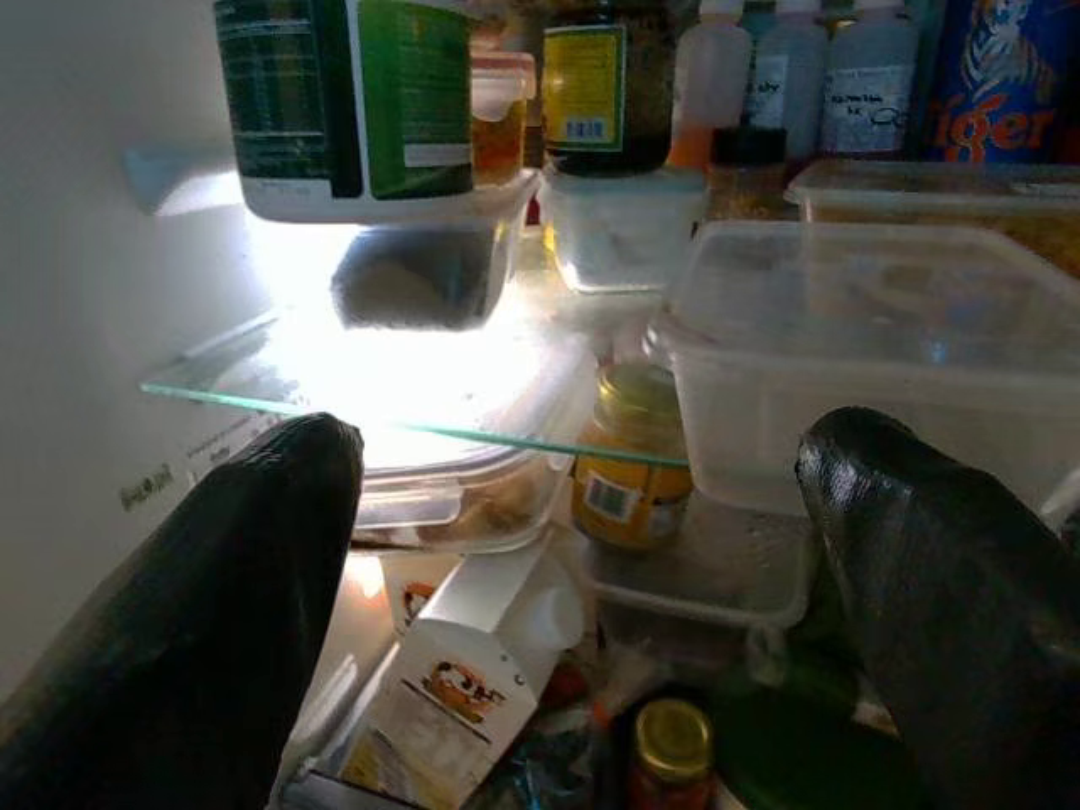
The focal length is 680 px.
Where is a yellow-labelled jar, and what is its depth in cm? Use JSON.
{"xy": [628, 502], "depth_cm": 34.1}
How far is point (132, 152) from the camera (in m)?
0.248
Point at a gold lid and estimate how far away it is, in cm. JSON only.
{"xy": [672, 733], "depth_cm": 30.4}
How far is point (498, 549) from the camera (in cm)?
31.4
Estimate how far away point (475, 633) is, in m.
0.287
